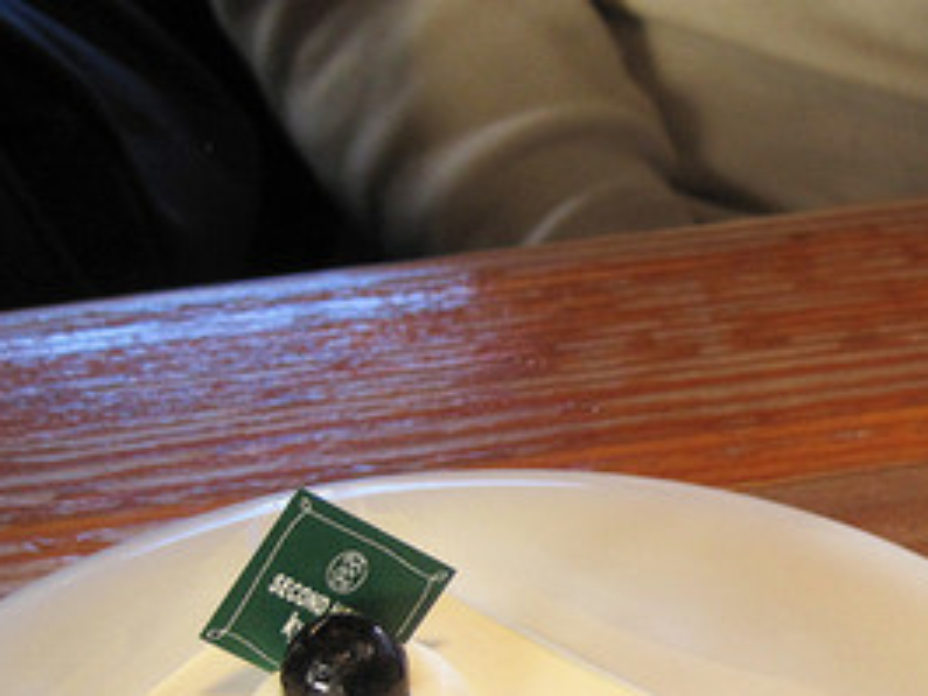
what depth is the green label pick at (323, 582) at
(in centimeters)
I'd say 30.6 centimeters.
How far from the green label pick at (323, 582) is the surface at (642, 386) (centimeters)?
I'd say 14.5 centimeters.
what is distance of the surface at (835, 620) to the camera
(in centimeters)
34.8 centimeters or so.
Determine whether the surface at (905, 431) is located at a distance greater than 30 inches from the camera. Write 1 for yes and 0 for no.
0
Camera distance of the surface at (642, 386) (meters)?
The depth is 0.442 meters.
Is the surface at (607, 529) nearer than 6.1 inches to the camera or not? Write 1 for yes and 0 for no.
0
